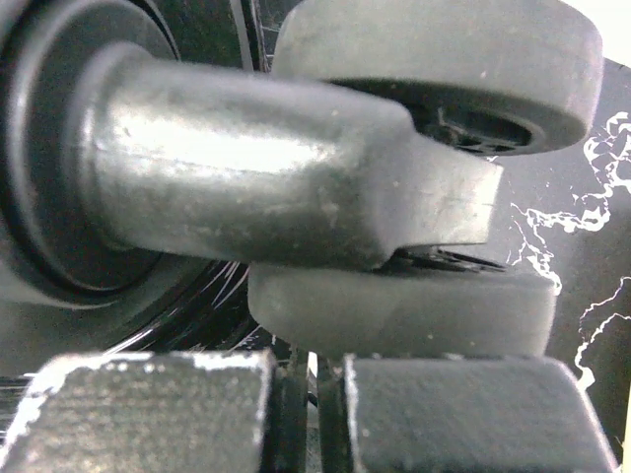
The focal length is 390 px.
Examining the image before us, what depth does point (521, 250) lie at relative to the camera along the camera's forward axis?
0.282 metres

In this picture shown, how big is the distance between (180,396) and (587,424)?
0.112 feet

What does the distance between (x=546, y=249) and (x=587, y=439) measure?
0.291 meters

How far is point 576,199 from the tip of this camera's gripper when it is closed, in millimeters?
264

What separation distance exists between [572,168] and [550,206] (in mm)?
48

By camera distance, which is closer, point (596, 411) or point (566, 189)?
point (596, 411)

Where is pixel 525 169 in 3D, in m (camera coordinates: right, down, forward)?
(0.172, -0.059, 0.319)

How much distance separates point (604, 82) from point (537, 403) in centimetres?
46.5

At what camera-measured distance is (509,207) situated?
11.85 inches

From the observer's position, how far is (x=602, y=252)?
0.281m

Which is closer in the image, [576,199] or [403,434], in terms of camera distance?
[403,434]

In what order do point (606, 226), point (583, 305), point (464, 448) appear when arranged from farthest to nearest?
point (606, 226)
point (583, 305)
point (464, 448)

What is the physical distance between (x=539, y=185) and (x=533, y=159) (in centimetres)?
2.8

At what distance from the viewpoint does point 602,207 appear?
301 mm

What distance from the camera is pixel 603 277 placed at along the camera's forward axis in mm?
271

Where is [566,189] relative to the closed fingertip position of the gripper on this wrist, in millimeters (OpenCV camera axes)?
(202, -61, 160)

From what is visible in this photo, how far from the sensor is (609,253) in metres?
0.280

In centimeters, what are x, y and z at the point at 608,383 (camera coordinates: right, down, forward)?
(17.8, 8.8, 23.5)

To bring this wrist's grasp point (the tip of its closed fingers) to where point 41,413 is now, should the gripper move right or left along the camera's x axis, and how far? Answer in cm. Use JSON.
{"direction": "left", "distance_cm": 2.2}

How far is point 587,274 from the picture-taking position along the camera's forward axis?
27.2 centimetres

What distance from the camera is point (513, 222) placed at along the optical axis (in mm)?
294

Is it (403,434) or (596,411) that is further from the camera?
(596,411)

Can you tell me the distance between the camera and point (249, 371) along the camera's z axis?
0.119 feet

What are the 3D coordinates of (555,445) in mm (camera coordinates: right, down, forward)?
(19, 16, 30)

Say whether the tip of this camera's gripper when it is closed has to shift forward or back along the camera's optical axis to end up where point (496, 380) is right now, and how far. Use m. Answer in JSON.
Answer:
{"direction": "back", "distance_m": 0.116}

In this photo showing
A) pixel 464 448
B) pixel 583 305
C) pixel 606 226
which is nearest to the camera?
pixel 464 448

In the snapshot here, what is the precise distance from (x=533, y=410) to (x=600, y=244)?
317 mm
